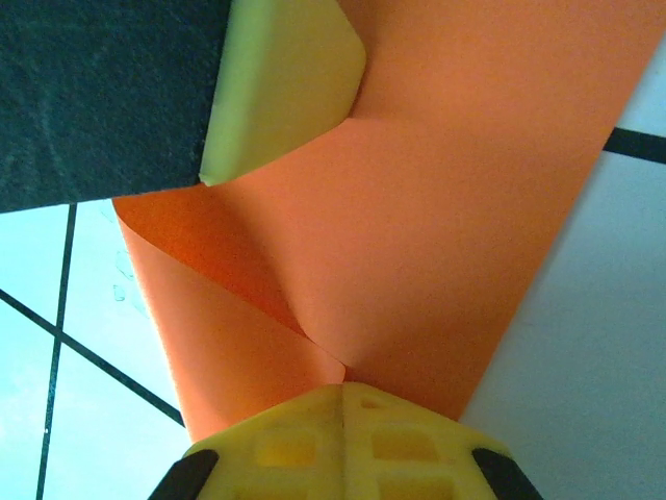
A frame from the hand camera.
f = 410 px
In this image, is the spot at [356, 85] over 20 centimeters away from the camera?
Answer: no
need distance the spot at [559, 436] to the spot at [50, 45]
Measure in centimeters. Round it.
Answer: about 10 centimeters
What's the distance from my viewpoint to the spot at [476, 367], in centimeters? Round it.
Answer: about 8 centimeters
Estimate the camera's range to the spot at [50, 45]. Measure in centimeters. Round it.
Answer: about 4 centimeters
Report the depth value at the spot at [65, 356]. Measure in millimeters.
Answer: about 142 millimeters
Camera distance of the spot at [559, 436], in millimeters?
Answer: about 76 millimeters
